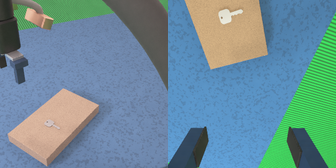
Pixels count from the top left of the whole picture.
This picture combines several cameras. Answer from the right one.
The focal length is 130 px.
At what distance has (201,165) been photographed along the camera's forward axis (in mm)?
509

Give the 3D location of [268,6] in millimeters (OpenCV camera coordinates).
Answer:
(38, -176, 338)

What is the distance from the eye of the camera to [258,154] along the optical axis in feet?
1.647

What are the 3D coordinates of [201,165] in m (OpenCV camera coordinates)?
(-0.208, 0.336, 0.509)

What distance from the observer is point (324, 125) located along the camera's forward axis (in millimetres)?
1491

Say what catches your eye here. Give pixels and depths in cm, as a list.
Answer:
- key (227, 15): 30.6 cm

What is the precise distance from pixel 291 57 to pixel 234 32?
163 millimetres

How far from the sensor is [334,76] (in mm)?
1294

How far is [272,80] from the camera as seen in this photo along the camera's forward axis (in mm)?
399

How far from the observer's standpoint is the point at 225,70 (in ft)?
1.255

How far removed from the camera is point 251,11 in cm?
30.9

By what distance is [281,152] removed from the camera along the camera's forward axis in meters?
1.605
